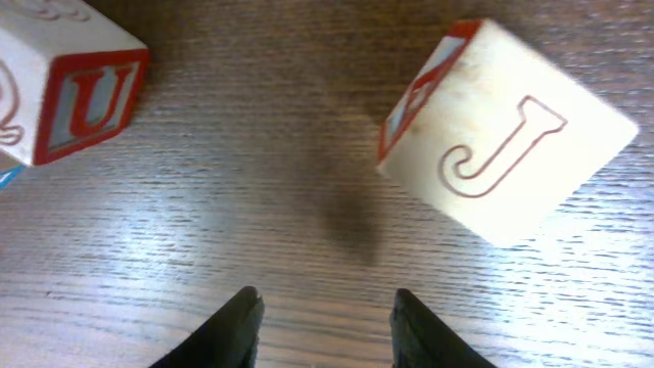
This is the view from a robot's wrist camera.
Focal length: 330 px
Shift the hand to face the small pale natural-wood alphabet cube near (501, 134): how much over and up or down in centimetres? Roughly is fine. Right: 3 cm, up: 6 cm.
